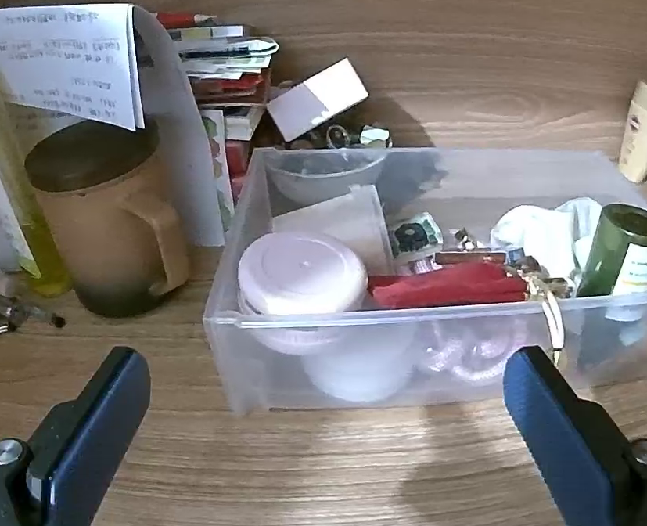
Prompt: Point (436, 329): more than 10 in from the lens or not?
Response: no

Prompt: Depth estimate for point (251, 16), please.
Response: ~35.9 cm

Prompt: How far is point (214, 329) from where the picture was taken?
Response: ~19.7 cm

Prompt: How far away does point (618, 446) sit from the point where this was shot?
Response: ~6.9 cm

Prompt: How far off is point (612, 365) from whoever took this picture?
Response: ~22.6 cm

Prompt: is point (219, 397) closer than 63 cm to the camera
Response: yes

